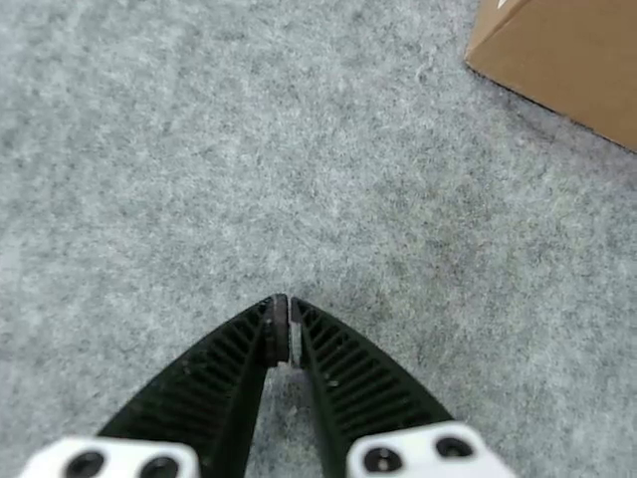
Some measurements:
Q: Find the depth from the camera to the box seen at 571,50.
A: The box seen at 571,50 lies at roughly 16 centimetres from the camera.
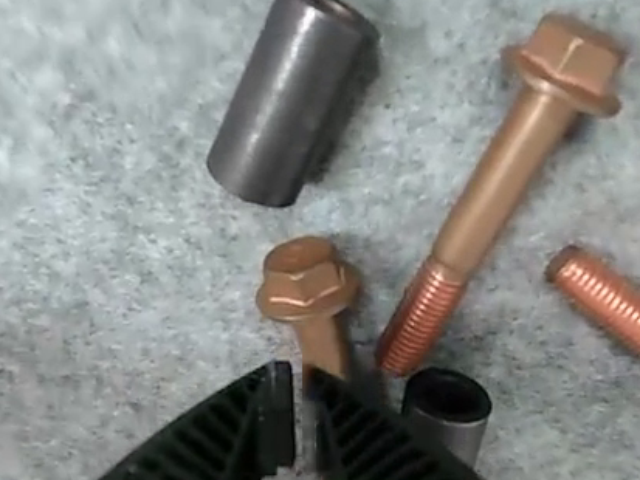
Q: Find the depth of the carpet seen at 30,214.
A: The carpet seen at 30,214 lies at roughly 14 centimetres from the camera.
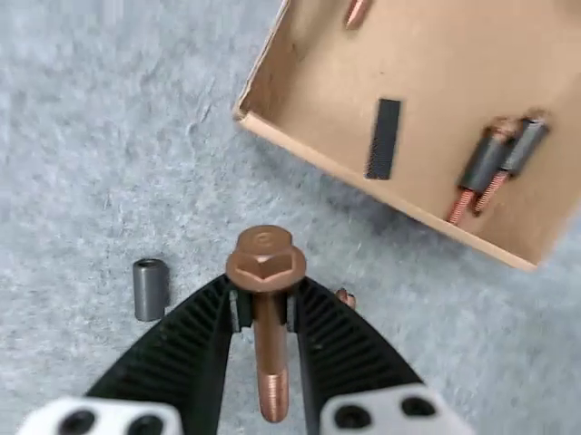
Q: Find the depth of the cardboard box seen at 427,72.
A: The cardboard box seen at 427,72 lies at roughly 24 centimetres from the camera.
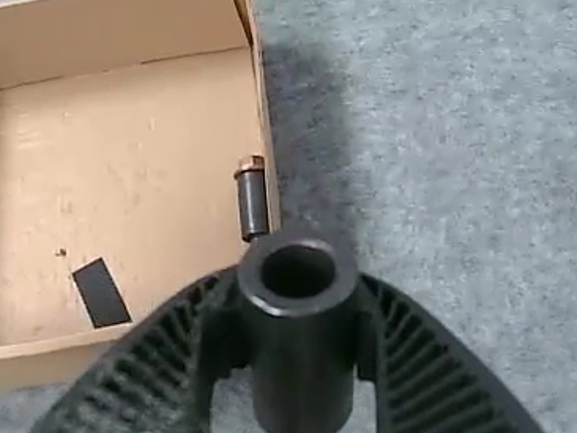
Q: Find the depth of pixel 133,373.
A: Pixel 133,373 lies at roughly 11 centimetres from the camera.
